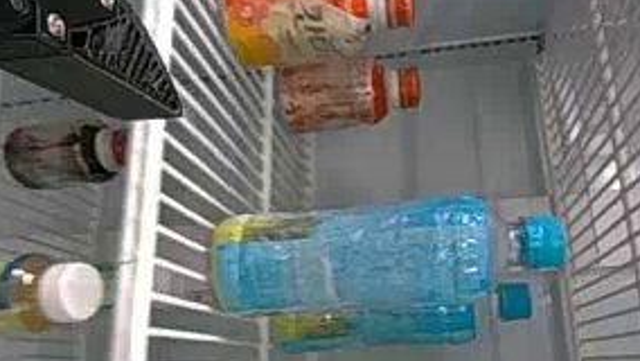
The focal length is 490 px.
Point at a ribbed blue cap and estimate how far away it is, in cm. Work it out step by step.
Position in the image: (544, 231)
Edges: (545, 217), (545, 269)
Apparent size = 269 - 217 = 52 px
Real size ≈ 3.0 cm
Distance from the camera = focal length · real size / apparent size = 490 · 3.0 / 52 = 28.3 cm
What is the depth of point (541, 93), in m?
0.571
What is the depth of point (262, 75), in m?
0.426
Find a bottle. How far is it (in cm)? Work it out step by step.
Position in the image: (305, 16)
Edges: (226, 20), (413, 20)
Apparent size = 413 - 226 = 187 px
Real size ≈ 12.7 cm
Distance from the camera = focal length · real size / apparent size = 490 · 12.7 / 187 = 33.3 cm
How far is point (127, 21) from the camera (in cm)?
14.2
